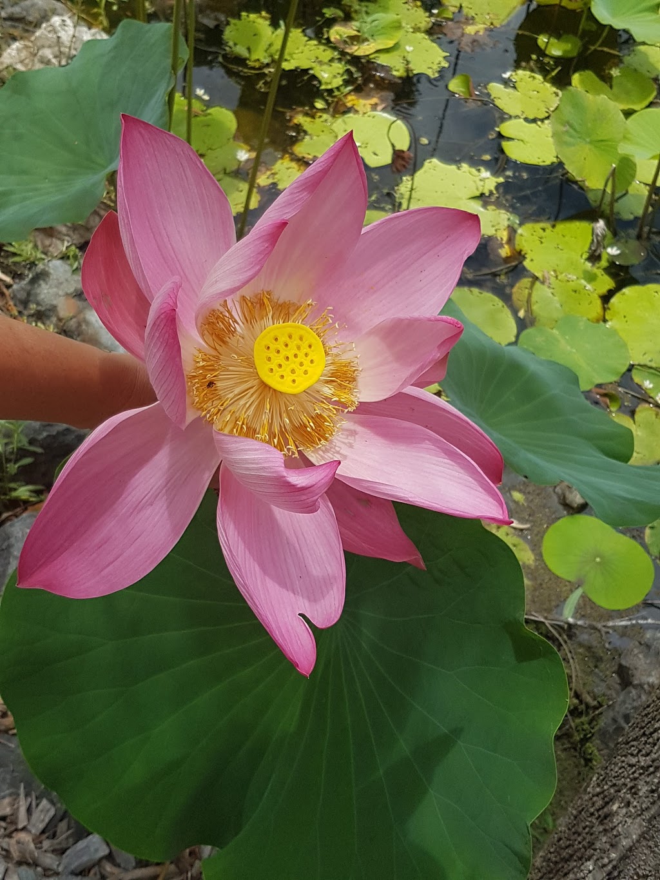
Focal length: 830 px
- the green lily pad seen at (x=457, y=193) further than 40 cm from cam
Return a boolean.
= true
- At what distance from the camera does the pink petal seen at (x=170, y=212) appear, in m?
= 0.339
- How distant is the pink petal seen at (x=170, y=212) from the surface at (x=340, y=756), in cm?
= 26.4
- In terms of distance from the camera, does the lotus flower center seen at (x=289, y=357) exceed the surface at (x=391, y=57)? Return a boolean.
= false
